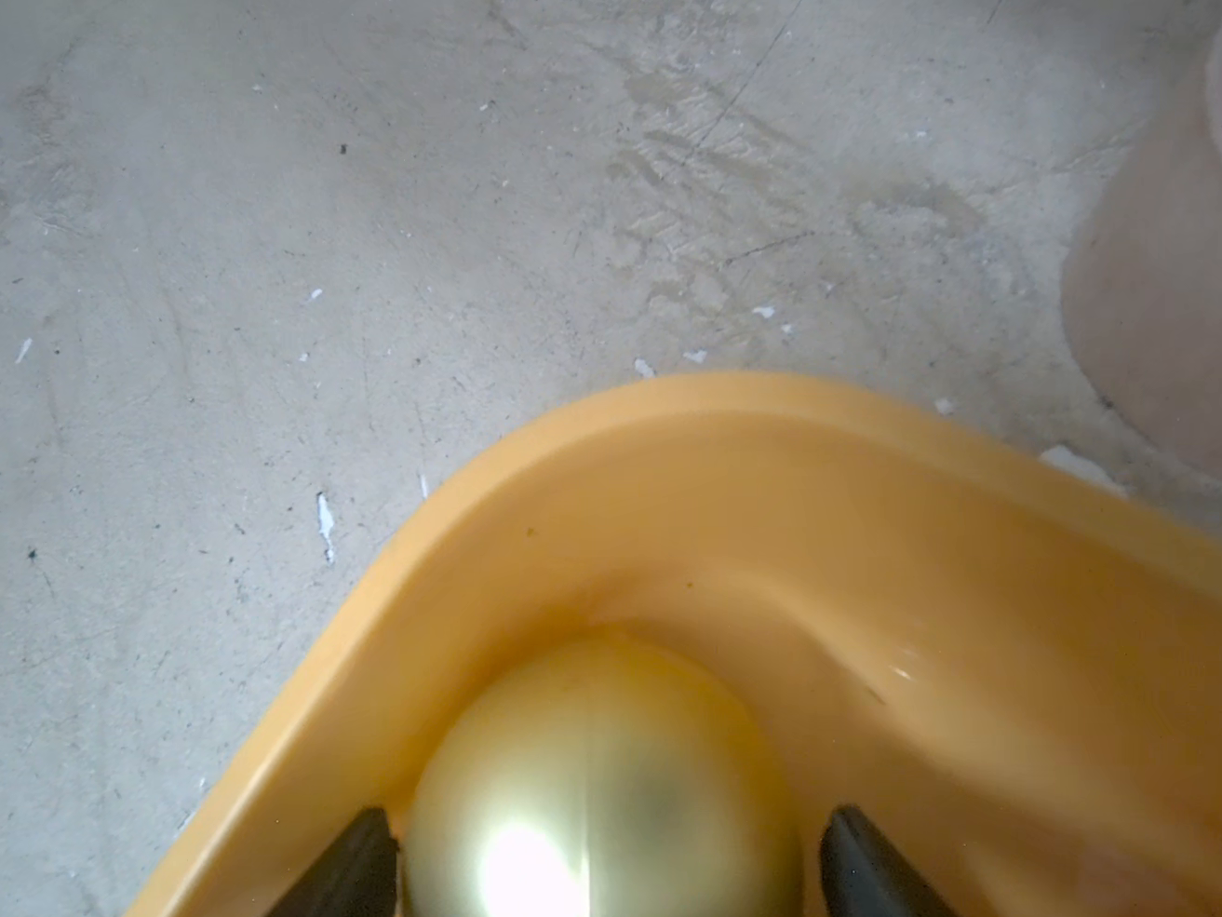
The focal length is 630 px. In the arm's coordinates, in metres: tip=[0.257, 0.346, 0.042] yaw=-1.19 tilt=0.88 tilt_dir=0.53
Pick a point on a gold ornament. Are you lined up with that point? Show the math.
Gold ornament: at (601, 896)
Spot straight below the gripper: (608, 845)
Error right in the image ≈ 0.003 m
Error up in the image ≈ -0.003 m
Image right, in the arm's axes = (cos(yaw), sin(yaw)) = (cos(-1.19), sin(-1.19)) = (0.372, -0.928)
Image up, in the arm's axes = (-sin(yaw), cos(yaw)) = (0.928, 0.372)
Move = error right × image right + error up × image up = 0.003 × (0.372, -0.928) + (-0.003) × (0.928, 0.372) = (-0.002, -0.004) m
Goal = tip + move = (0.257, 0.346) + (-0.002, -0.004) = (0.255, 0.342) m
Distance to move = √((-0.002)² + (-0.004)²) = 0.004 m
Lined up (within 0.02 m)? 0.004 < 0.02, so yes
